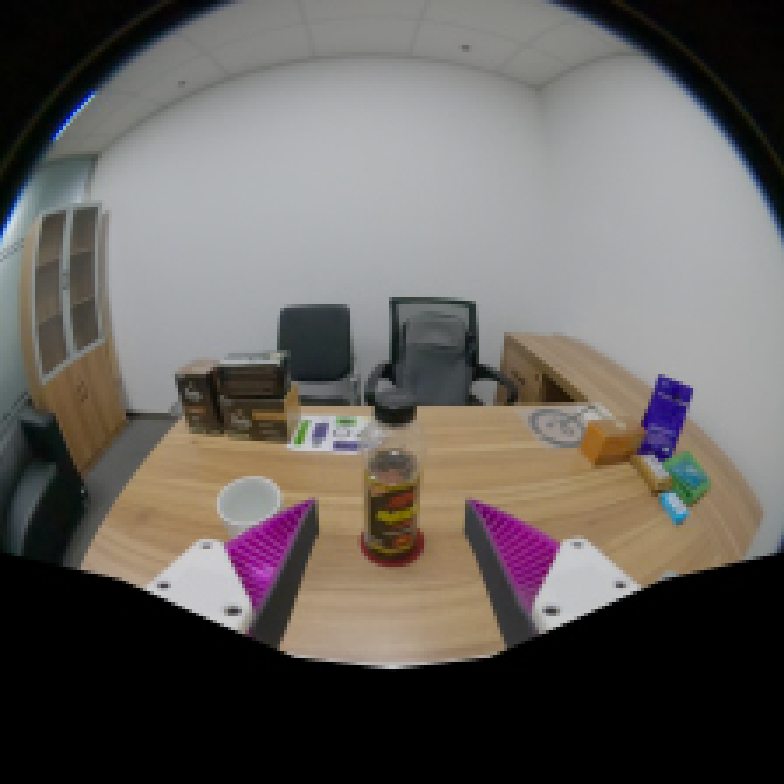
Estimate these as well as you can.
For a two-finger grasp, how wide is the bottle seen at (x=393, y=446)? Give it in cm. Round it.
5 centimeters
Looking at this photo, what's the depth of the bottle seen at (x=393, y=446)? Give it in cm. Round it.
28 centimeters
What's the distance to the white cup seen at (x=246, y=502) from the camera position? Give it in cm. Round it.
37 centimeters
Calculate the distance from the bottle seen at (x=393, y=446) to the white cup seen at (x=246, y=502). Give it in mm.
243 millimeters
